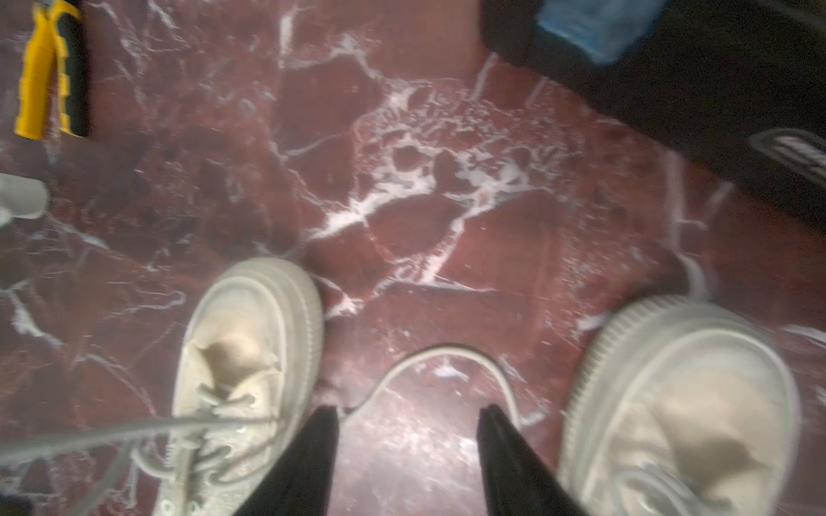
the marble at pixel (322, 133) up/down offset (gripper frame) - Up: 0.063 m
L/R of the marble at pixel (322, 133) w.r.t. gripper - Left
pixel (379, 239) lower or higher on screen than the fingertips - Higher
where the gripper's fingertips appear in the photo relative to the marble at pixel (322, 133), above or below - Below
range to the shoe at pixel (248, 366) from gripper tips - 0.170 m
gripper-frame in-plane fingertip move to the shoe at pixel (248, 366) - Left: 0.119 m and down: 0.078 m
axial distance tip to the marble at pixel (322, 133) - 0.200 m
